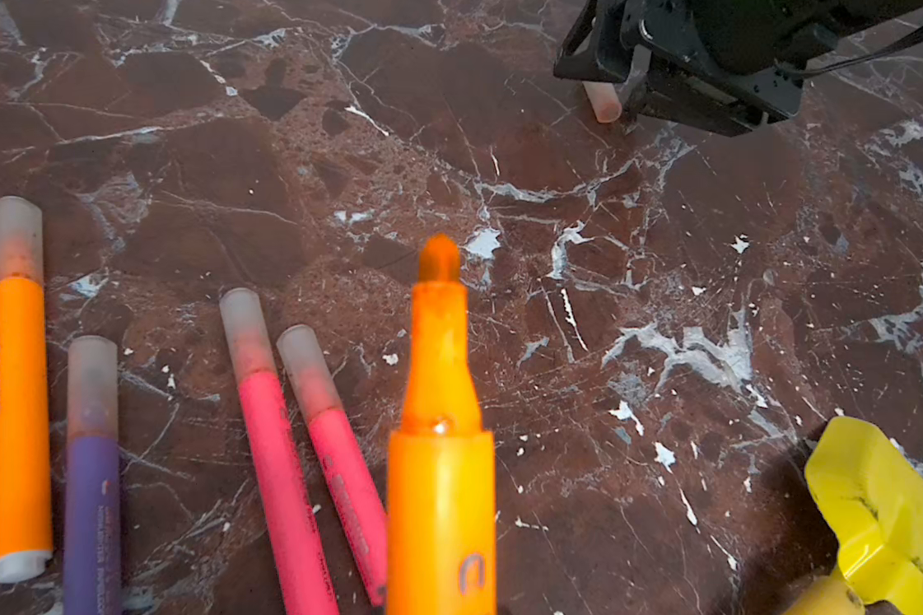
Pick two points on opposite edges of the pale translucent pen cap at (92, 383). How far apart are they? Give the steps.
True size ≈ 3.5 cm
Opposite edges: (92, 335), (92, 435)
Size in pixels = 435 - 335 = 100 px
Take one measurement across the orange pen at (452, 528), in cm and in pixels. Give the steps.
True size ≈ 1.3 cm
Opposite edges: (389, 528), (495, 528)
Size in pixels = 495 - 389 = 106 px
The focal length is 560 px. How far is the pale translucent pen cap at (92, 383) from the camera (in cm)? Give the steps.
Distance = focal length * true size / size in pixels = 560 * 3.5 / 100 = 19.6 cm
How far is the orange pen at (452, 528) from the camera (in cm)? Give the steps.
Distance = focal length * true size / size in pixels = 560 * 1.3 / 106 = 6.9 cm
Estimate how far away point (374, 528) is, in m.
0.19
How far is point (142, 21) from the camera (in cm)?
29.3
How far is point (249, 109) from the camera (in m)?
0.28
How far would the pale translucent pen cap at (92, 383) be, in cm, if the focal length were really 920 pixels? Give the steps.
Distance = focal length * true size / size in pixels = 920 * 3.5 / 100 = 32.2 cm
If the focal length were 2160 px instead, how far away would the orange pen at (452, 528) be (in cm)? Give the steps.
Distance = focal length * true size / size in pixels = 2160 * 1.3 / 106 = 26.5 cm
